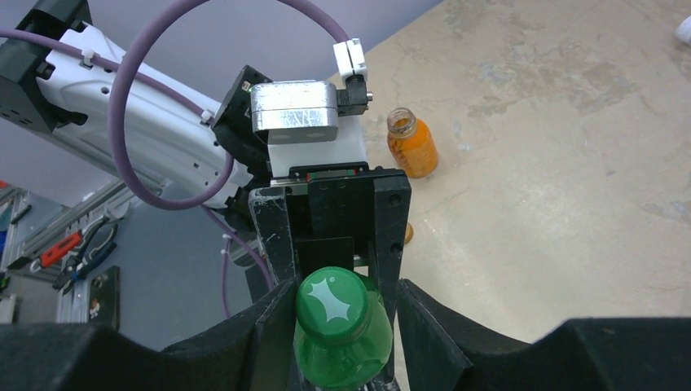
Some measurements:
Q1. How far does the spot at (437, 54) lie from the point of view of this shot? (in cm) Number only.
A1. 65.5

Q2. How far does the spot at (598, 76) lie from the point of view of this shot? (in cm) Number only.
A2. 51.2

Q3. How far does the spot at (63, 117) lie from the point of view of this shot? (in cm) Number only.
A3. 31.5

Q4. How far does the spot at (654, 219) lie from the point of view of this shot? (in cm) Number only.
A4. 40.9

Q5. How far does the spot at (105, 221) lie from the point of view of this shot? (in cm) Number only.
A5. 80.8

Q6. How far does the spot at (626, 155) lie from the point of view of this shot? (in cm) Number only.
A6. 45.1

